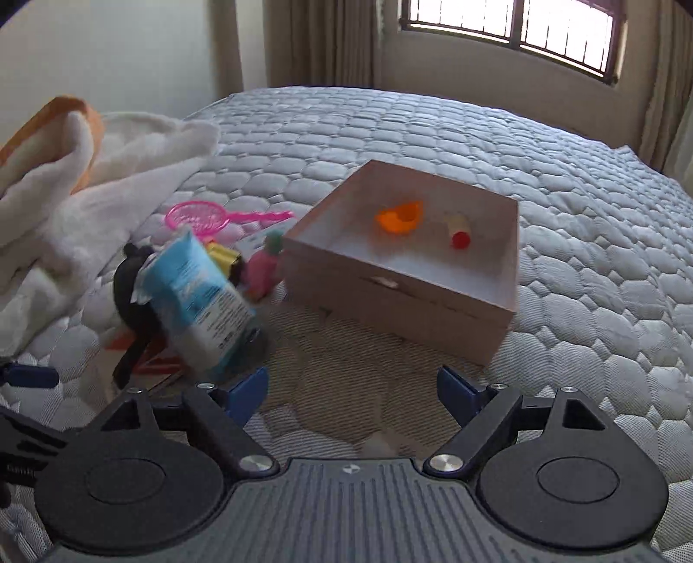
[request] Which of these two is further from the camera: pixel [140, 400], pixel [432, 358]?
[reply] Pixel [432, 358] is the more distant one.
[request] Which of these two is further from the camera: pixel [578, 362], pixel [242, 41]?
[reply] Pixel [242, 41] is the more distant one.
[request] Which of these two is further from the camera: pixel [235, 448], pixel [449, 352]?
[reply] Pixel [449, 352] is the more distant one.
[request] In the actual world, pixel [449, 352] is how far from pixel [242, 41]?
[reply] That's roughly 144.4 cm.
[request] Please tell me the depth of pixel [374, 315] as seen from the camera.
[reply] 27.7 cm.
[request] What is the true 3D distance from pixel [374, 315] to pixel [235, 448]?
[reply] It's about 22.1 cm.
